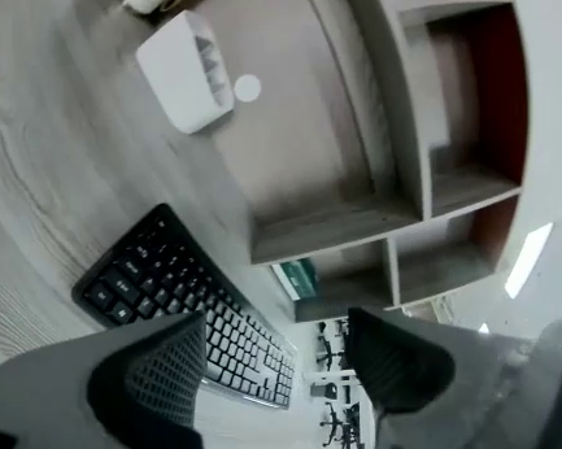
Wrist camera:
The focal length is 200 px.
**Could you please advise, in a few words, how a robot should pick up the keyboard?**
Grip its edges gently, avoiding the keys.

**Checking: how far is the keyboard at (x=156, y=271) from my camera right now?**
about 20.4 centimetres

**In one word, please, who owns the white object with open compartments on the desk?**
Unknown

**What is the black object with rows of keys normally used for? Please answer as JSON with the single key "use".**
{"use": "typing text and commands into a computer"}

